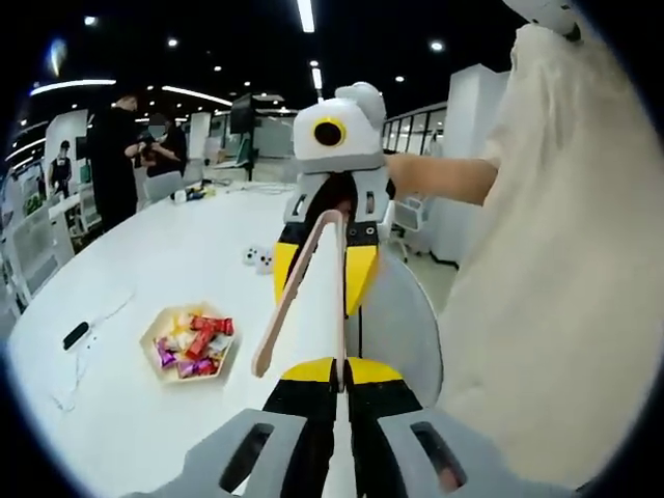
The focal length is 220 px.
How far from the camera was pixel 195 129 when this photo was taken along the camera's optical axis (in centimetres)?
449.8

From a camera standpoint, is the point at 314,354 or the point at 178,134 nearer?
the point at 314,354

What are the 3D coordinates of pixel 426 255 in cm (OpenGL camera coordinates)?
(114.3, -1.5, -262.7)

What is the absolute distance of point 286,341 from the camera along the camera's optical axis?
41.8 centimetres

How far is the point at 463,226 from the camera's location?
2.119 metres

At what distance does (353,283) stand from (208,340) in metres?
0.354

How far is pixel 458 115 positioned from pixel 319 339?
284.3cm

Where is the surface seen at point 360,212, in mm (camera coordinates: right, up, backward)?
(18, 33, -167)

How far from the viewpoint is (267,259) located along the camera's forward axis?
0.614 meters

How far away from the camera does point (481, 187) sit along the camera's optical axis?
0.285 meters

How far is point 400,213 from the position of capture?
89.29 inches

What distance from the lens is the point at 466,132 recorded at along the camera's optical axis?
1858 mm

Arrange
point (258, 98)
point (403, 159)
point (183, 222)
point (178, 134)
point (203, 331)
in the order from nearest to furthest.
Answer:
point (403, 159) < point (203, 331) < point (183, 222) < point (178, 134) < point (258, 98)

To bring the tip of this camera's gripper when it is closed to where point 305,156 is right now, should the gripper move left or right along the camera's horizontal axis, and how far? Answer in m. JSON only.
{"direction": "left", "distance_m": 0.025}

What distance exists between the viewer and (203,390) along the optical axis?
27.5 cm

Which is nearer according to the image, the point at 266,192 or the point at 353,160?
the point at 353,160

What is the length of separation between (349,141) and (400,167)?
11.1cm

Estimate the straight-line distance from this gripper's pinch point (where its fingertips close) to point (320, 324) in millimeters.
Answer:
369

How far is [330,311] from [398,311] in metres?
0.174

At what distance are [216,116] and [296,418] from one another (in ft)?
21.847

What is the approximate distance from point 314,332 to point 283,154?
5.455 metres

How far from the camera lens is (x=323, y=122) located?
0.491 feet

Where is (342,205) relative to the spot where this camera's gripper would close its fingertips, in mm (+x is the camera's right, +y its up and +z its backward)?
(9, 98, -88)

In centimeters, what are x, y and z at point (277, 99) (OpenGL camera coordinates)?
(-151.8, 398.7, -447.0)

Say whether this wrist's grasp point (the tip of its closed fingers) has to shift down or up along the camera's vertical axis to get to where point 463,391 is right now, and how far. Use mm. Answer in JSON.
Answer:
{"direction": "down", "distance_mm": 107}

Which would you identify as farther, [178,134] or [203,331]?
[178,134]

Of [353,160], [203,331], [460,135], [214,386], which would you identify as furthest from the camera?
[460,135]
